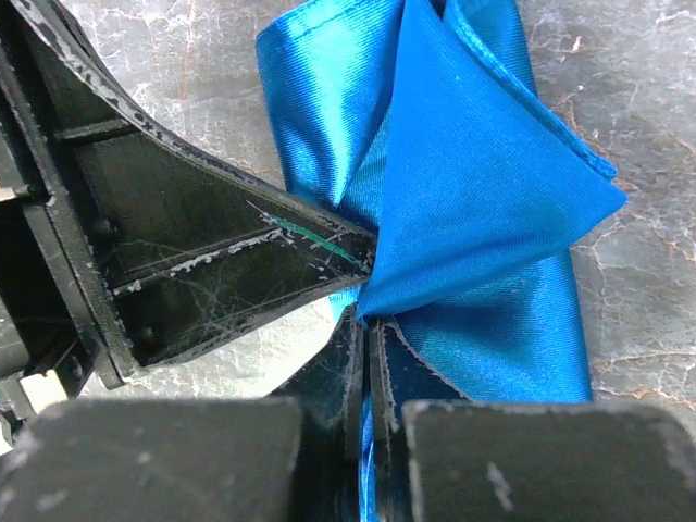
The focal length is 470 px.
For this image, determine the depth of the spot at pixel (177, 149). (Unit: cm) It's about 12.1cm away.
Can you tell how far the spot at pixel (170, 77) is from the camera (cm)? The spot at pixel (170, 77) sits about 21.1cm away.
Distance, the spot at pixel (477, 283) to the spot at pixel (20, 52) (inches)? It's about 4.7in.
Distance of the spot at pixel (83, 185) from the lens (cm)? Its depth is about 11.9cm.
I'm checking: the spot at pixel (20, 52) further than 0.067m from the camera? yes
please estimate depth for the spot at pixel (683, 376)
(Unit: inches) 4.6in from the camera.
